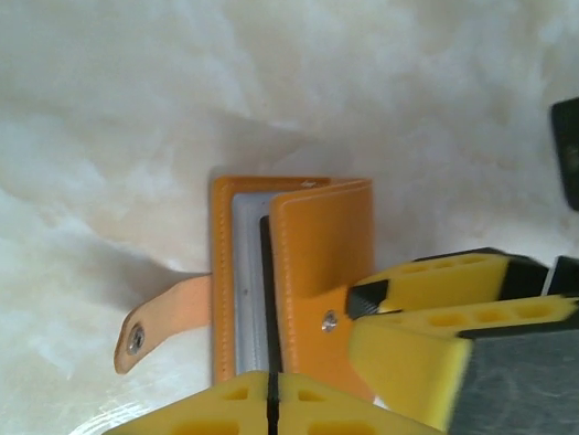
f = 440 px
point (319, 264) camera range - 0.167 metres
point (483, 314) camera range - 0.126 metres
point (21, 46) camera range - 0.145 metres
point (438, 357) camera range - 0.113 metres
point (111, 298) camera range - 0.164 metres
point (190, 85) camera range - 0.174 metres
